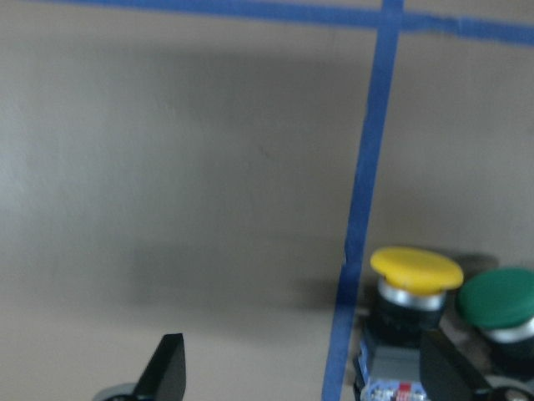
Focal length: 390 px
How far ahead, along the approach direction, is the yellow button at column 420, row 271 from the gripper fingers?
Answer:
That'd be 22 millimetres.
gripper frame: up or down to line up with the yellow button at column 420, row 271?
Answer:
Move up.
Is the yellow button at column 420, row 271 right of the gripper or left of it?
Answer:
For the yellow button at column 420, row 271, it's right.
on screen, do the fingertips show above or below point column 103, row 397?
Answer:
In the image, the fingertips are above point column 103, row 397.
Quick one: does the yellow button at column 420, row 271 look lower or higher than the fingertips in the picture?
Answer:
The yellow button at column 420, row 271 is higher in the picture.
